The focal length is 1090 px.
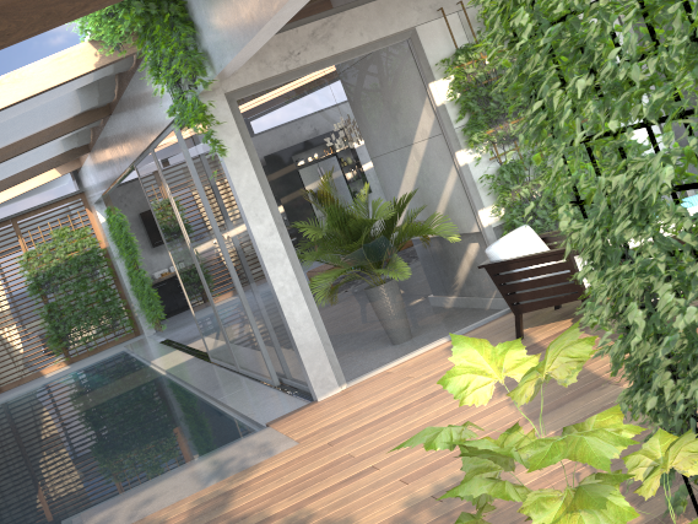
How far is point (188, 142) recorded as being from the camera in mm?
10511

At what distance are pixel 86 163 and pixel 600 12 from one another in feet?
55.1

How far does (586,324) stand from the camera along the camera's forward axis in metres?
4.02

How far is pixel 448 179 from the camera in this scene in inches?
375

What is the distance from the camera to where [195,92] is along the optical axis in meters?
8.19

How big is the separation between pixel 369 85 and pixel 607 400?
415 centimetres

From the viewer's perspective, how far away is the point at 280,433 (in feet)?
28.0

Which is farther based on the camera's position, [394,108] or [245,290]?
[245,290]

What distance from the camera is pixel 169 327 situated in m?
21.2

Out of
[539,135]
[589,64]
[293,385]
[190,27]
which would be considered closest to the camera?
[589,64]

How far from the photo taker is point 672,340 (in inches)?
142

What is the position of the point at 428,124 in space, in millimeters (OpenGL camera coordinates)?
(701, 1208, -9492)

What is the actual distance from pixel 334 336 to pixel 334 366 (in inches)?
9.7

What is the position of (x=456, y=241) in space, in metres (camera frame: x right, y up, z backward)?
(0.95, 0.19, -9.55)

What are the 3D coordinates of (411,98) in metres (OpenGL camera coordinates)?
(0.55, 1.43, -9.45)

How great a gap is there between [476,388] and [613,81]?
193cm

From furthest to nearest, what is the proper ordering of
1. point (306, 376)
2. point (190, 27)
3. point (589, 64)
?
point (306, 376)
point (190, 27)
point (589, 64)

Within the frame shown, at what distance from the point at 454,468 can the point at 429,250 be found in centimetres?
364

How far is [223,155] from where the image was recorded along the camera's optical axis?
8.47 metres

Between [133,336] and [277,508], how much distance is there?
15900 millimetres

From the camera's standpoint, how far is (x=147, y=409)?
12790 millimetres

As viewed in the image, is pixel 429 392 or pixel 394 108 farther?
pixel 394 108

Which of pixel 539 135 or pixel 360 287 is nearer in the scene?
pixel 539 135
